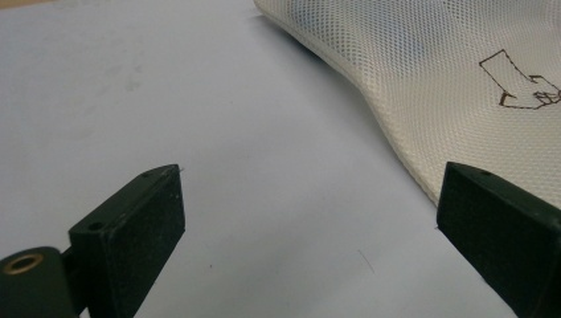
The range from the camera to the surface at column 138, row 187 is 77 mm.
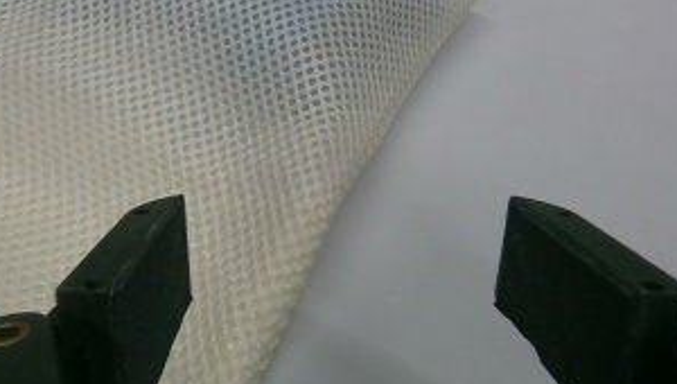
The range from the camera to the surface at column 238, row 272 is 138 mm.
